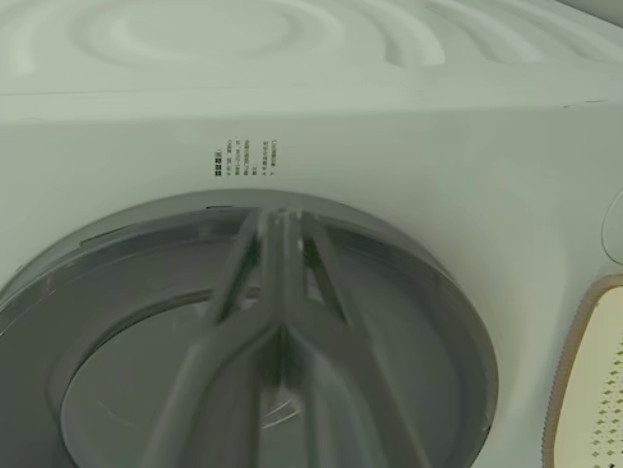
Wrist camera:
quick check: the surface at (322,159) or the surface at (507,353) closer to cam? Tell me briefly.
Closer: the surface at (322,159)

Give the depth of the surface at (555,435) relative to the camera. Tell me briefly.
Estimated at 66.0 cm.

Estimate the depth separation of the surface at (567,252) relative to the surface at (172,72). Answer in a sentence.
The surface at (567,252) is farther by 8.3 cm.

